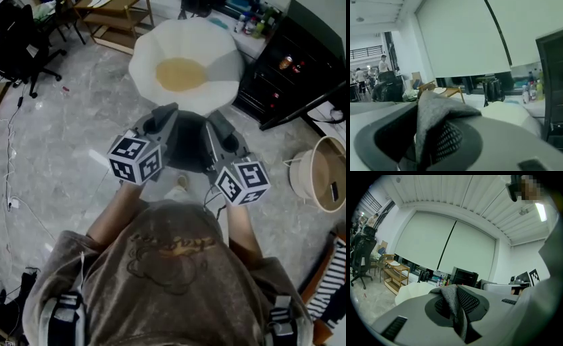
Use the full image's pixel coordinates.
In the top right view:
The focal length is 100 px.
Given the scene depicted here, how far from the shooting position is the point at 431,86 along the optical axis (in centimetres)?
182.5

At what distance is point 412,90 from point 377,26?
2302 millimetres

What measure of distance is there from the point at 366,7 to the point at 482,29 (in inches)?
100.51

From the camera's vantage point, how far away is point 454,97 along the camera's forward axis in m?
1.983

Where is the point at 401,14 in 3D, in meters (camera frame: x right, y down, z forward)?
(-1.448, -1.939, 2.033)

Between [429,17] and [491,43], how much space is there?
1410 millimetres

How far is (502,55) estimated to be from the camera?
1.222 metres

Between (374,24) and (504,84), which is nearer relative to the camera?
(504,84)

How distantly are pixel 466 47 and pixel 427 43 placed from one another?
109.2 centimetres

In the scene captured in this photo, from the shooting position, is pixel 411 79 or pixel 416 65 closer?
pixel 416 65

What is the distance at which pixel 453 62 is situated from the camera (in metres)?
1.815

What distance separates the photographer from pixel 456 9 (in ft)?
4.235

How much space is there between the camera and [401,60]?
3.237 metres

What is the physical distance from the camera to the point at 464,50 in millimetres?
1553

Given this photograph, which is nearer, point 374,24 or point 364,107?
point 364,107

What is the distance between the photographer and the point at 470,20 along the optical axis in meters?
1.258

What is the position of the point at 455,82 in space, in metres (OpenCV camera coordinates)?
(-0.024, -0.069, 2.786)
